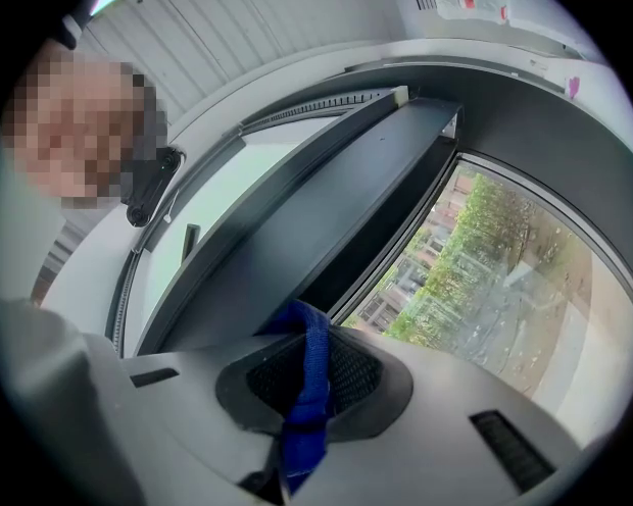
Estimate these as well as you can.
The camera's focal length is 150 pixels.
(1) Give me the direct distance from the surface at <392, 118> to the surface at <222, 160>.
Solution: 748 mm
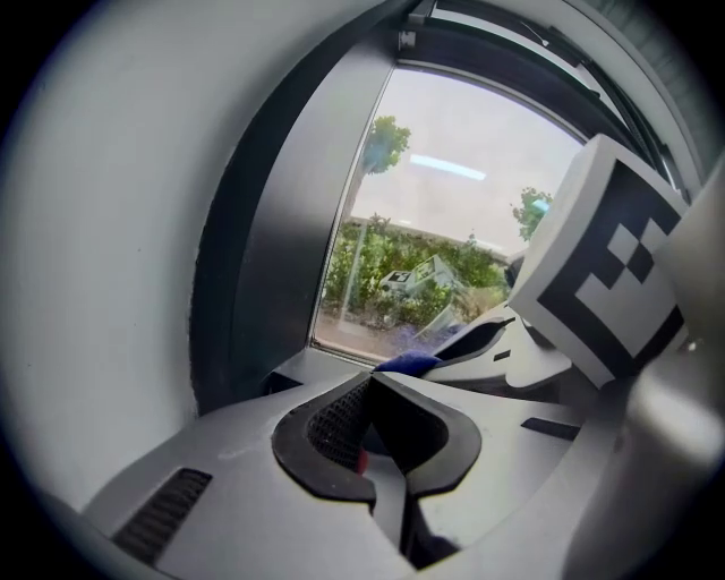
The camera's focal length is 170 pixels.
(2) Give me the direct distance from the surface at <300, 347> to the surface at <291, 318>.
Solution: 56 mm
